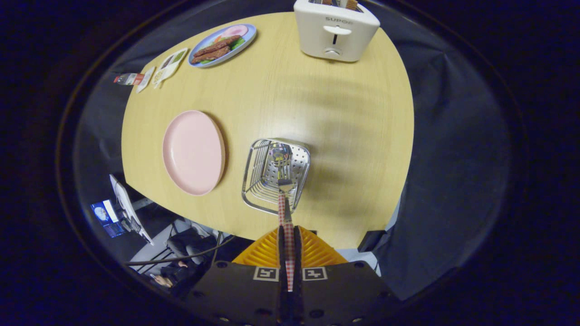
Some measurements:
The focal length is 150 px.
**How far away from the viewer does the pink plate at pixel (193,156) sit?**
283 mm

